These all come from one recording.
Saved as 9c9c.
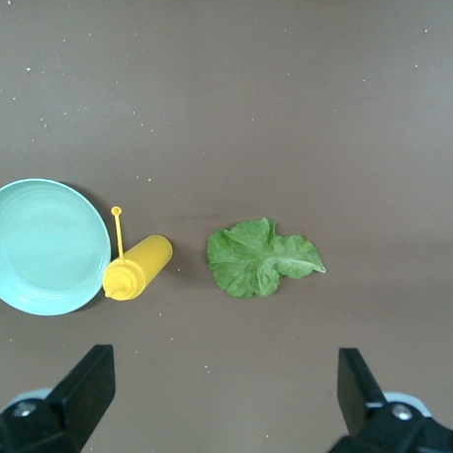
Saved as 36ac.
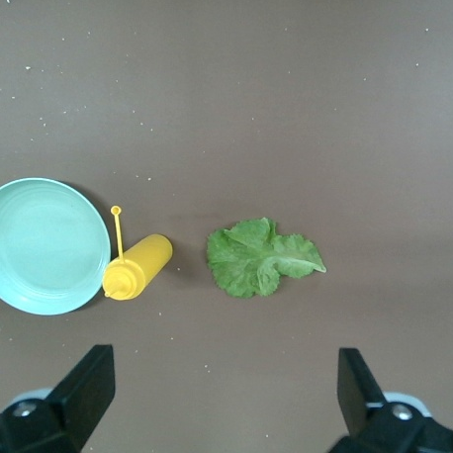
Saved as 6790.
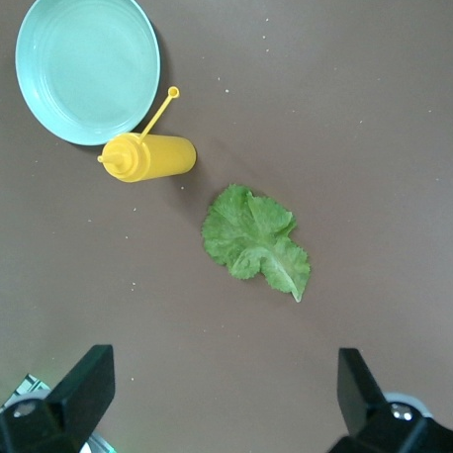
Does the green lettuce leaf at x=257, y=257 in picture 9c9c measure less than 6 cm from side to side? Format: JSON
{"value": false}

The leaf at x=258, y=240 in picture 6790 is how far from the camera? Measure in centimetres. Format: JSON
{"value_cm": 49.3}

